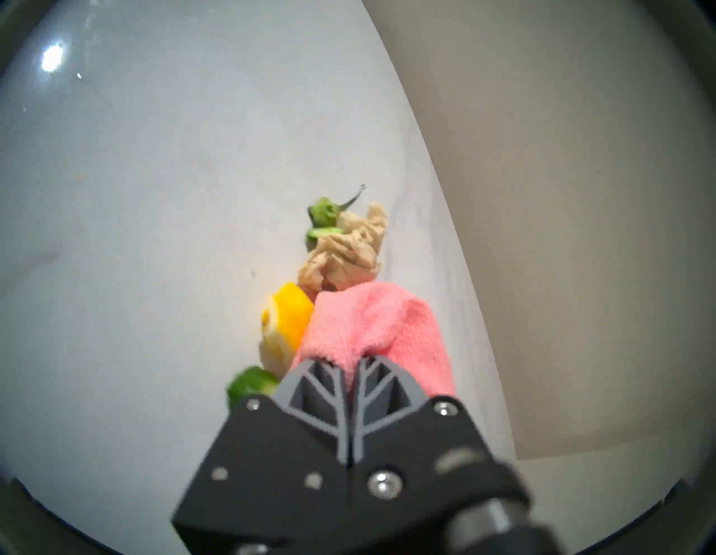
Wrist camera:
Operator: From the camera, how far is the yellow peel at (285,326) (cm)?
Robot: Approximately 10.9 centimetres
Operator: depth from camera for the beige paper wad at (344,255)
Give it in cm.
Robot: Approximately 13.8 centimetres
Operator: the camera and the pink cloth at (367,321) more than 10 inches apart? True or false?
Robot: False
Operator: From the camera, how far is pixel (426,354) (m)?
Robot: Approximately 0.118 metres
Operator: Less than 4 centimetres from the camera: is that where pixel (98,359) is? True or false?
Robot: False
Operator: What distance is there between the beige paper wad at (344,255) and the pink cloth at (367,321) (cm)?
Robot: Approximately 3.7 centimetres
